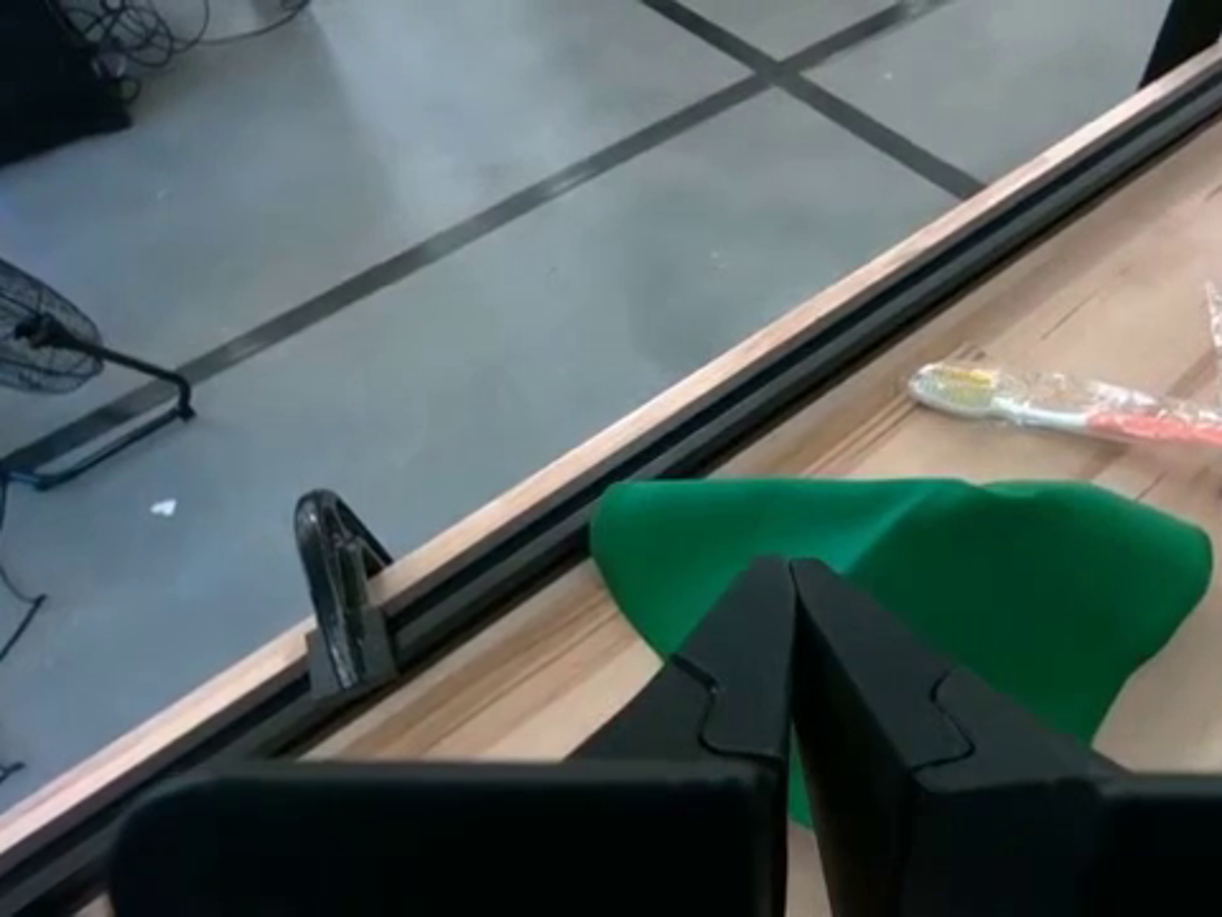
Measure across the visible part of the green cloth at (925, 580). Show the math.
Actual span ≈ 19.4 cm
Edge pixels: (593, 514), (1174, 631)
Span in pixels = sqrt((1174 - 593)^2 + (631 - 514)^2) = 593 px
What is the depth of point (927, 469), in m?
0.31
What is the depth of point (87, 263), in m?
1.86
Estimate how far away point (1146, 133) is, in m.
0.40
